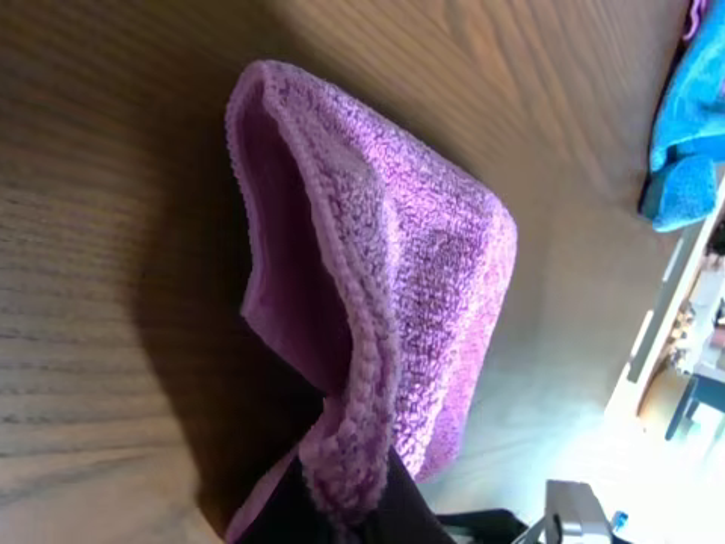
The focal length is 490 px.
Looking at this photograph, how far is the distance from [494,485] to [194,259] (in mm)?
464

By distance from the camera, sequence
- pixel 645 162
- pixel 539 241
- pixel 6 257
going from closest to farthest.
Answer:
pixel 6 257 → pixel 539 241 → pixel 645 162

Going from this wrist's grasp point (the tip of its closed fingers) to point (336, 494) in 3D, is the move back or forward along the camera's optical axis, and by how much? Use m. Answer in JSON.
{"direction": "back", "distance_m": 0.025}

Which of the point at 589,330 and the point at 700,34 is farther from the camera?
the point at 589,330

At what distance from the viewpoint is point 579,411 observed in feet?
2.360

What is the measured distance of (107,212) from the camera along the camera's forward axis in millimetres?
124

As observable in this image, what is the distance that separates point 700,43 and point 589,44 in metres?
0.221

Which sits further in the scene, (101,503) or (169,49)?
(101,503)

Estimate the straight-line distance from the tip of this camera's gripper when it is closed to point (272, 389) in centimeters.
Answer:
10.7

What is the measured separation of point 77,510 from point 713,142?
2.082 ft

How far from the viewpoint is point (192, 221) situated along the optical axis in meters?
0.144

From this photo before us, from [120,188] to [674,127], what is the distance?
20.68 inches

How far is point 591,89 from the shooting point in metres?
0.343

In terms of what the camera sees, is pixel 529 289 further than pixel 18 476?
Yes

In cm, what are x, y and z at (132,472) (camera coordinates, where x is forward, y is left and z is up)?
(15.8, 7.6, -6.6)

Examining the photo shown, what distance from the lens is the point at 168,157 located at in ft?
0.431

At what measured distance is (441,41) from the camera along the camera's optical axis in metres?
0.203

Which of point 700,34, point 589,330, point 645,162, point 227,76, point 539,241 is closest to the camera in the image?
point 227,76

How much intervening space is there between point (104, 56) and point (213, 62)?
1.15 inches

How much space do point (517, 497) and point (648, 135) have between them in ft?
1.438

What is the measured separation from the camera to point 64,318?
125 millimetres

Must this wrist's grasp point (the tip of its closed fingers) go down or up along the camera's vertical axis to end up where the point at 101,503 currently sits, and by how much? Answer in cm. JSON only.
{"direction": "down", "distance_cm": 4.1}

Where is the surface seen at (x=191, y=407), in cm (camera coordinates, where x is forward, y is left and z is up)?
(16.7, 6.0, -4.7)

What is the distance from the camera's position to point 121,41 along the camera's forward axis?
4.45 inches

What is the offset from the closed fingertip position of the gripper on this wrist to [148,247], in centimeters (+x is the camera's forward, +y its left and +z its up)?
(4.1, 5.5, 4.1)

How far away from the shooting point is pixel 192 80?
130 millimetres

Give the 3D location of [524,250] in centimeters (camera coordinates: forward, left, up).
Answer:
(35.0, -11.4, 1.5)
